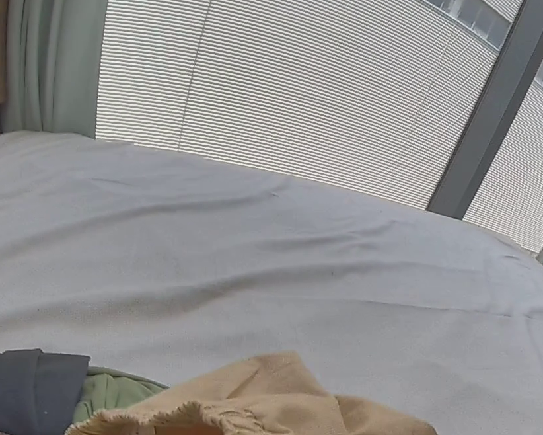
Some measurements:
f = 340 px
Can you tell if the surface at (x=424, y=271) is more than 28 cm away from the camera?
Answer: Yes.
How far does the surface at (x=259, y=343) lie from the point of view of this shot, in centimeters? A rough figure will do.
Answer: Approx. 36 cm.
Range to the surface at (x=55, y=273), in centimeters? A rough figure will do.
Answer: Approx. 39 cm.
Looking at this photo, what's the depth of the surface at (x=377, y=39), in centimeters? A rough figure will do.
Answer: Approx. 115 cm.
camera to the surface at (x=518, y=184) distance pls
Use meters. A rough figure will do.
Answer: Approx. 1.37 m.
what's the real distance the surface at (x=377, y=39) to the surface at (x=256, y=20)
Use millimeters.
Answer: Approx. 405 mm.
